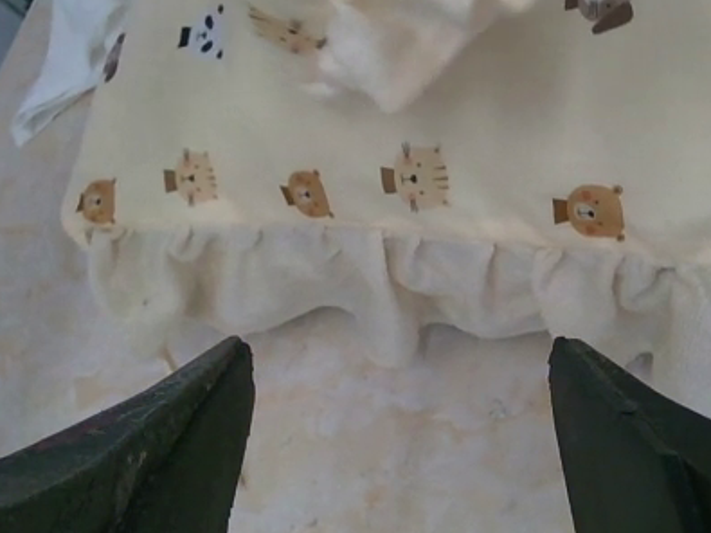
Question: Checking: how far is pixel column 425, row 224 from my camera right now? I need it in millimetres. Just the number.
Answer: 316

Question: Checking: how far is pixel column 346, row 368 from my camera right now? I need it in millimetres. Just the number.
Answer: 452

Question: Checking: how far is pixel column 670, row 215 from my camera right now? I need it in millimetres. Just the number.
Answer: 251

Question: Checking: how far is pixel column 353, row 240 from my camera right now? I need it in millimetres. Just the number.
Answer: 343

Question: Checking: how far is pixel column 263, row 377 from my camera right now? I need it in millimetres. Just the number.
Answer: 481

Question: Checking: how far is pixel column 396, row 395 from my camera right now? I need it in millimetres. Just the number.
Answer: 427

